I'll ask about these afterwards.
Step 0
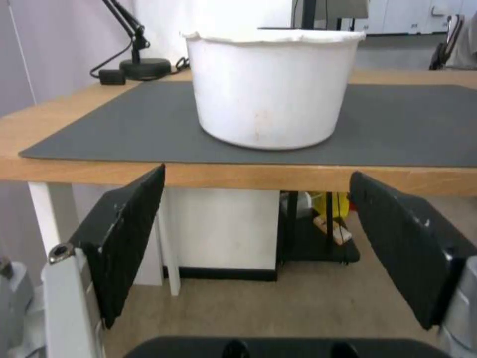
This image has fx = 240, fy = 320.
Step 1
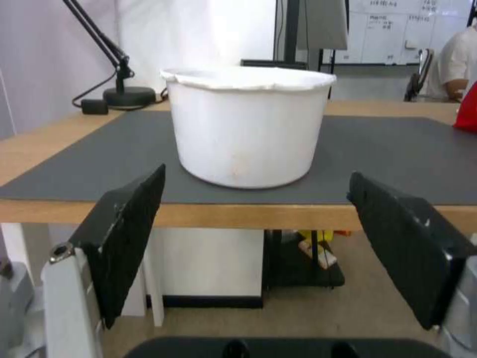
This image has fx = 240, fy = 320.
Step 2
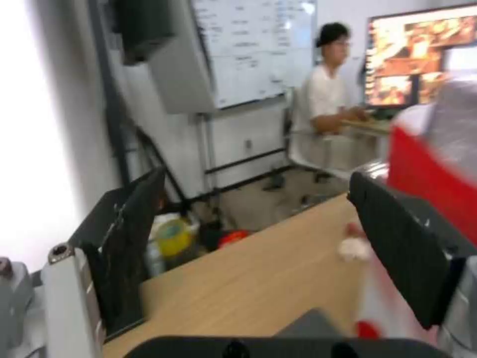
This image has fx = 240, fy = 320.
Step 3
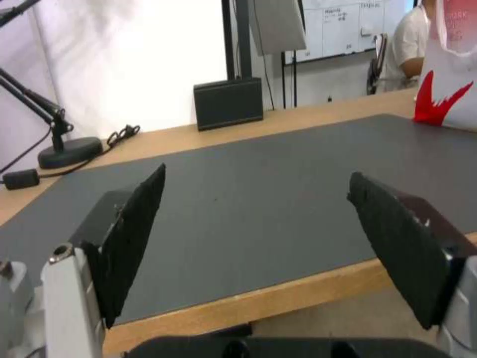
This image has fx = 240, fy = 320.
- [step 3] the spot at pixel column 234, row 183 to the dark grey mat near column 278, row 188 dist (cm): 7.0
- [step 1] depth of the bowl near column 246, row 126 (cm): 26.1
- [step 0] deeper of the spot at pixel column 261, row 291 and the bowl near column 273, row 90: spot at pixel column 261, row 291
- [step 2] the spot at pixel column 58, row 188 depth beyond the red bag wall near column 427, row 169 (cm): 27.1
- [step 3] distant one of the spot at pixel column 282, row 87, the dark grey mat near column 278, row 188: spot at pixel column 282, row 87
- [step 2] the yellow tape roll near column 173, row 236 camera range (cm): 86.7
